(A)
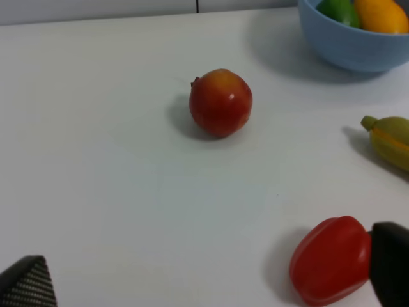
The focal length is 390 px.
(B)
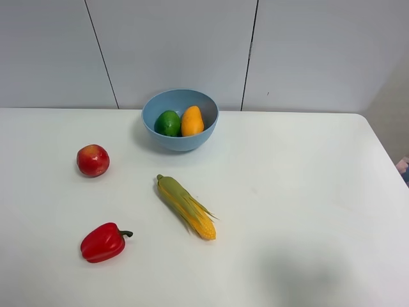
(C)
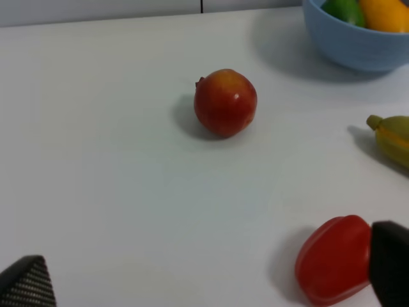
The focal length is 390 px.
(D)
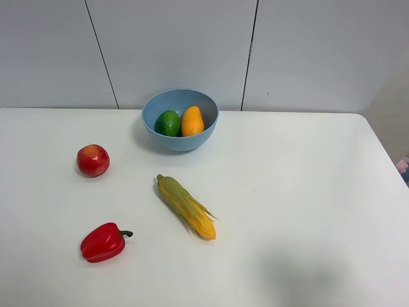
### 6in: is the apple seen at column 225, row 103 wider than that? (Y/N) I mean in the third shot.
N.

